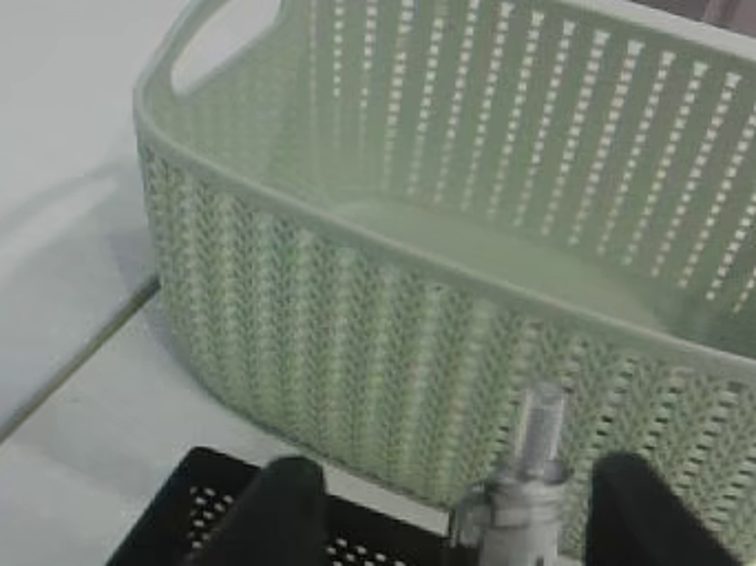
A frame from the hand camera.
Q: Determine the axial distance between the fingertips and the basket located at (454, 189). Measure in mm. Digits only.
A: 286
